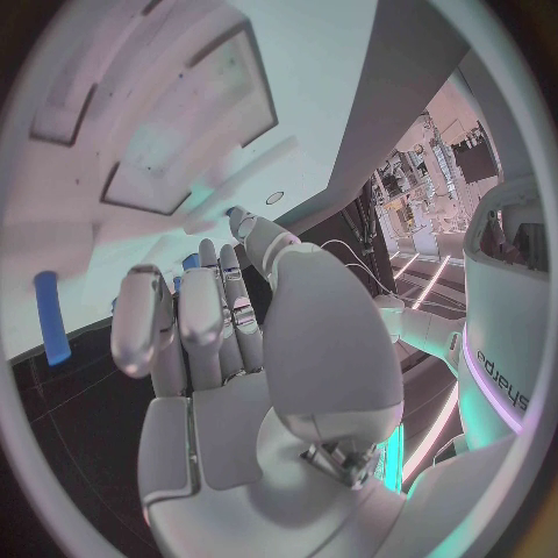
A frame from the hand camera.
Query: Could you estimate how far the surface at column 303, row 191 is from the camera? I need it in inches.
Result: Approx. 8.3 in
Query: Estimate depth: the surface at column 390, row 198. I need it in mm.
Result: Approx. 2450 mm
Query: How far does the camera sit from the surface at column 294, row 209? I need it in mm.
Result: Approx. 281 mm
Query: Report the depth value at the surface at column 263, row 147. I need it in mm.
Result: Approx. 90 mm
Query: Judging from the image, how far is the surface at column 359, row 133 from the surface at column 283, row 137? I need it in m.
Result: Approx. 0.100 m
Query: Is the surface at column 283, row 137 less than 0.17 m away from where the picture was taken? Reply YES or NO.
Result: YES
